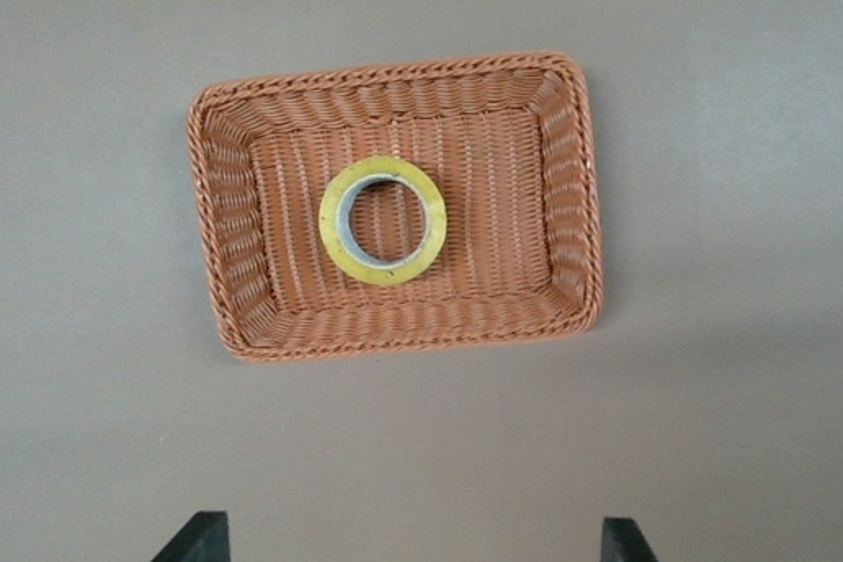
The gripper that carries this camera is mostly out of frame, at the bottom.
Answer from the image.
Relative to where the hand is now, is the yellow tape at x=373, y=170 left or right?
Left.
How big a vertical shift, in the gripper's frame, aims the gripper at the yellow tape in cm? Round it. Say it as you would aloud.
Up by fifteen centimetres.
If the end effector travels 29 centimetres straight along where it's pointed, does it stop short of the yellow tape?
Yep.
